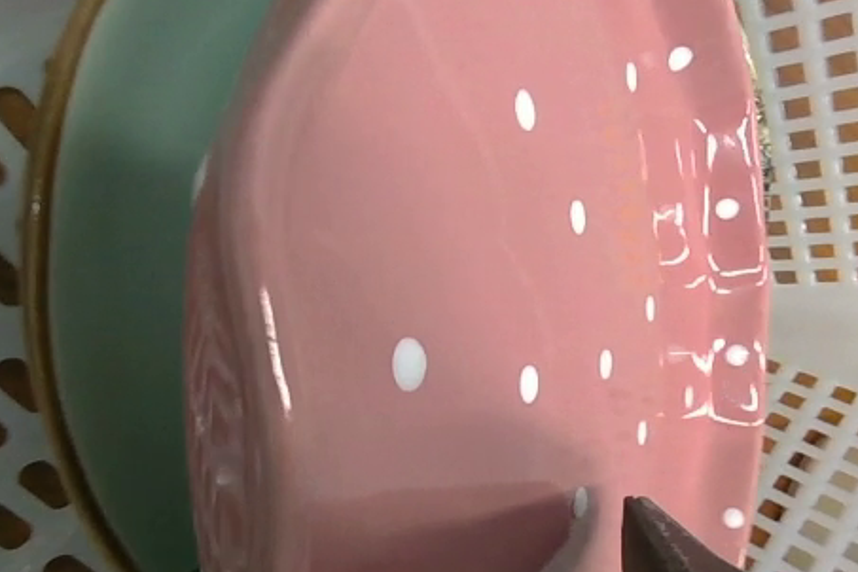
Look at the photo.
Operator: Point to a pale green plate.
Robot: (118, 309)
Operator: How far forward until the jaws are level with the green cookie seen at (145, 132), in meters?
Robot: I can't answer that: there isn't a green cookie in the photo.
